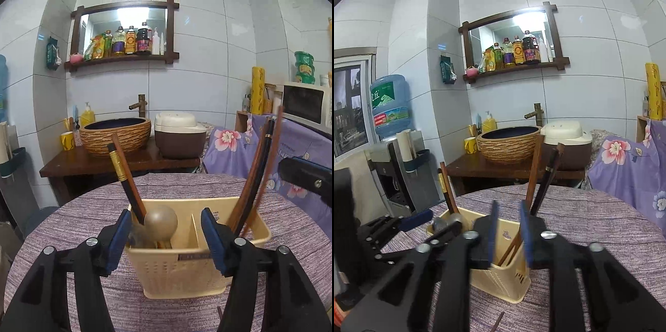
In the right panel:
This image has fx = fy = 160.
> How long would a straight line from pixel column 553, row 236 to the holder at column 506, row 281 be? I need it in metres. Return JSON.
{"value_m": 0.121}
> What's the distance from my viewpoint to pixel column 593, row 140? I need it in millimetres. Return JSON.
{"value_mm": 730}
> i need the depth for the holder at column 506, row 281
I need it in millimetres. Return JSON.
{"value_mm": 151}
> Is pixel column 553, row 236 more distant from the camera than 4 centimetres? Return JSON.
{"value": true}
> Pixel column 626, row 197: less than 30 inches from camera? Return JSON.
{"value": true}
